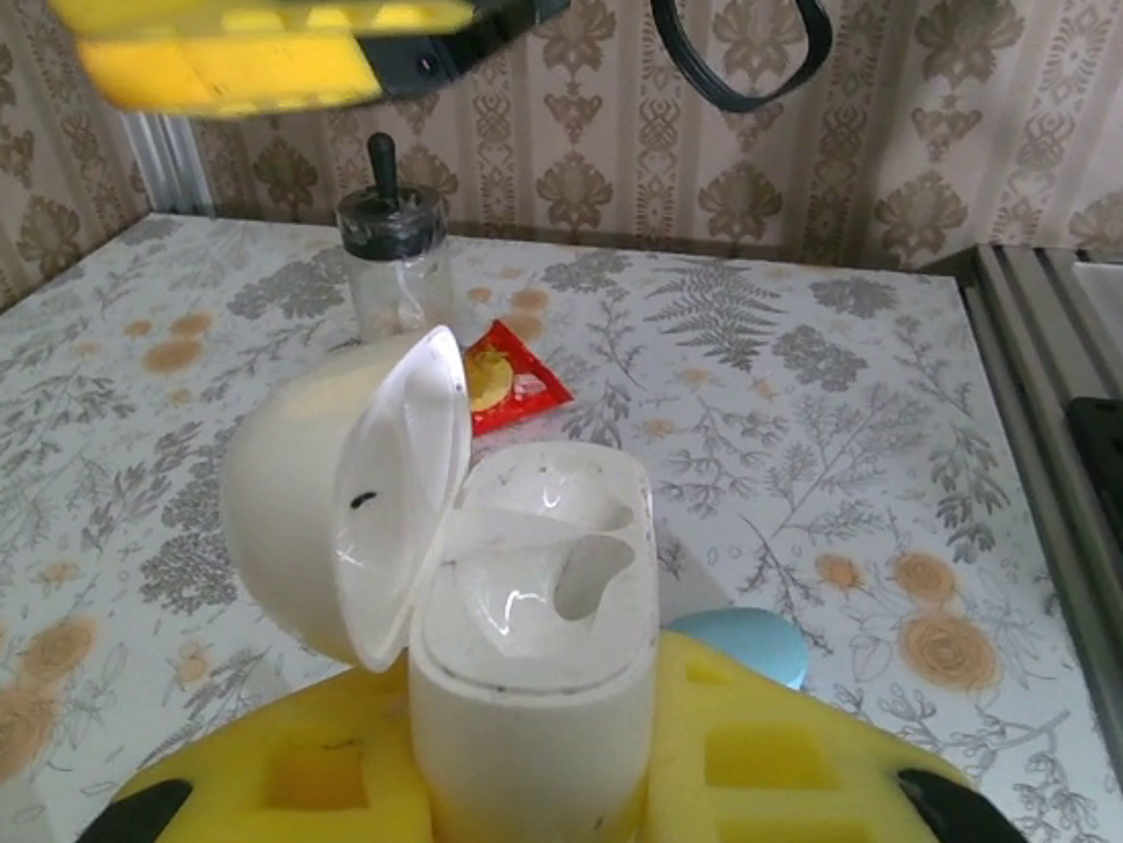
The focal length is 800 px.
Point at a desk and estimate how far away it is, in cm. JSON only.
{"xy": [70, 434], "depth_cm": 48.7}
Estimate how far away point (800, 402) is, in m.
0.480
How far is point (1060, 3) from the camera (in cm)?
52.5
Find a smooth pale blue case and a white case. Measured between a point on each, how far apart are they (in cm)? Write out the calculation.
Smooth pale blue case: at (753, 641), depth ≈ 31.7 cm
White case: at (532, 670), depth ≈ 5.8 cm
Difference across the image ≈ 11.9 cm
Depth difference = 31.7 - 5.8 = 25.9 cm
Straight-line distance = sqrt(difference across the image^2 + depth difference^2) = sqrt(11.9^2 + 25.9^2) = 28.5 cm
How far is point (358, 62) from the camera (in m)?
0.189
